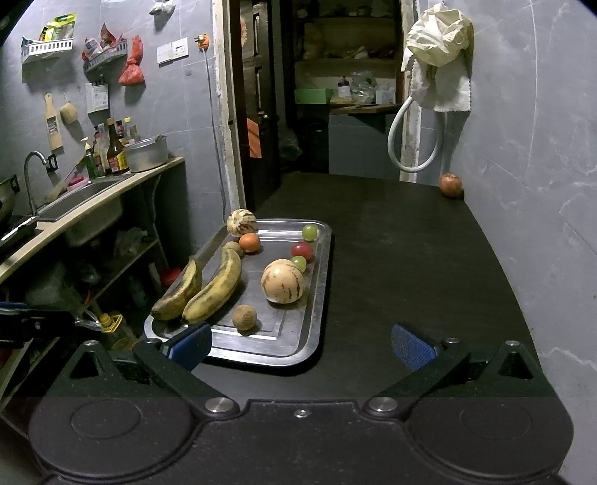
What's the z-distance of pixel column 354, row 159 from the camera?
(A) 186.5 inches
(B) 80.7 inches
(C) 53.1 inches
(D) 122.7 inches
(C)
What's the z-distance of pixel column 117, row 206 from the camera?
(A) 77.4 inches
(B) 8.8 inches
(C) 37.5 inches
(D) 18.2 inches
(C)
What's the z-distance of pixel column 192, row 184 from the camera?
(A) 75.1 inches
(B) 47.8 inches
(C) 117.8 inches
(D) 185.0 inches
(B)
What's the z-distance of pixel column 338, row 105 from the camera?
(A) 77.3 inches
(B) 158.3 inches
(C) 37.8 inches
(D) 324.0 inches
(A)
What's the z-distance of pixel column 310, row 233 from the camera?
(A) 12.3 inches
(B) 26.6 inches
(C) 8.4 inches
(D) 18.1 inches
(D)
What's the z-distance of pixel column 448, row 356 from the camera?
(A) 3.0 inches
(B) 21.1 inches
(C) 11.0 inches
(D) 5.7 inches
(A)
